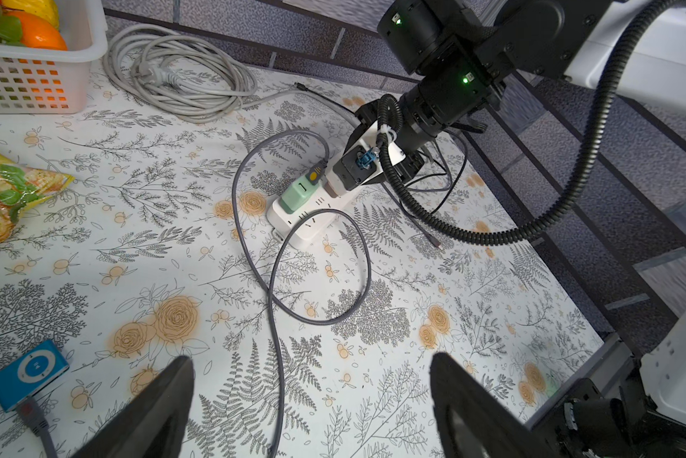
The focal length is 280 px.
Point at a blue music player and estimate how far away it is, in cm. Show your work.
Position in the image: (38, 367)
Opposite edges: (17, 359), (38, 390)
Span in pixels = sqrt((38 - 17)^2 + (390 - 359)^2) = 37 px
True span: about 2.9 cm
Distance = focal length * true span / span in pixels = 280 * 2.9 / 37 = 21.9 cm
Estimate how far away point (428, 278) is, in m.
0.46
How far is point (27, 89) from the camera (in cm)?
30.6
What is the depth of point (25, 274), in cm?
26.1
